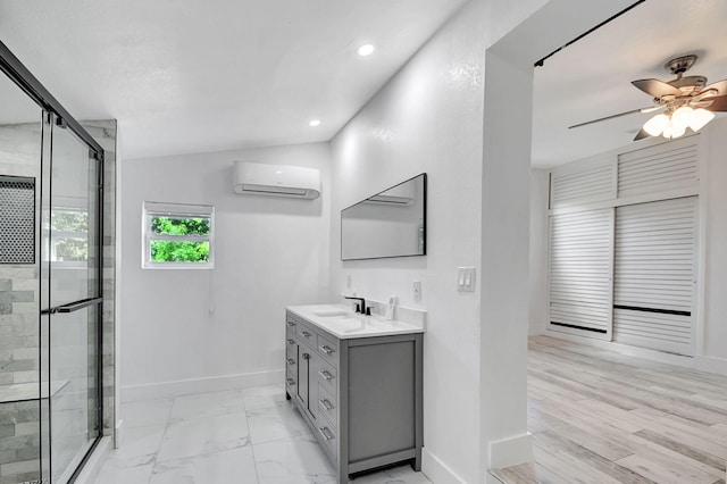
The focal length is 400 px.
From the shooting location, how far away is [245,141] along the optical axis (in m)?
3.81

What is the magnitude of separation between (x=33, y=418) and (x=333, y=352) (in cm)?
163

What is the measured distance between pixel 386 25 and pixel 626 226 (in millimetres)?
4222

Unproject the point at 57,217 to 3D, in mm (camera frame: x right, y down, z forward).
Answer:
(-1640, -131, 2117)

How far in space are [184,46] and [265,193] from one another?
6.93ft

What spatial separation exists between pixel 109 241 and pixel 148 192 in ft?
3.76

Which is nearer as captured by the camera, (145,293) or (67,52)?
(67,52)

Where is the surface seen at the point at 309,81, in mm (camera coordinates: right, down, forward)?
(-379, -1128, 2773)

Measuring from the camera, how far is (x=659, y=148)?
451cm

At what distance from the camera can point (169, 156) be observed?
12.4 ft

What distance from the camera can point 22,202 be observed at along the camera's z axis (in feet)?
6.83

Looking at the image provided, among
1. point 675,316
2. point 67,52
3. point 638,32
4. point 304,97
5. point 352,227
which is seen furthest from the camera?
point 675,316

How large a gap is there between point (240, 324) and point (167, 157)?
69.6 inches

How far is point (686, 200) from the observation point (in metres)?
4.29

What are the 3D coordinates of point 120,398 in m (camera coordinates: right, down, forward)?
(-2.18, 1.41, 3.56)

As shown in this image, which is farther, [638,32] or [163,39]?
[638,32]

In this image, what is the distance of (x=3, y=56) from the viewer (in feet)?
4.55

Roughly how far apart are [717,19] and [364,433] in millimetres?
3107

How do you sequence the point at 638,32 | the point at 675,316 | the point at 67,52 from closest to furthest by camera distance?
the point at 67,52
the point at 638,32
the point at 675,316

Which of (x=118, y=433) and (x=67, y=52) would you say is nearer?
(x=67, y=52)

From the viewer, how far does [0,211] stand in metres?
2.06

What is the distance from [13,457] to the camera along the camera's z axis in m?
2.07

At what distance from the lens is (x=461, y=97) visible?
2.18m
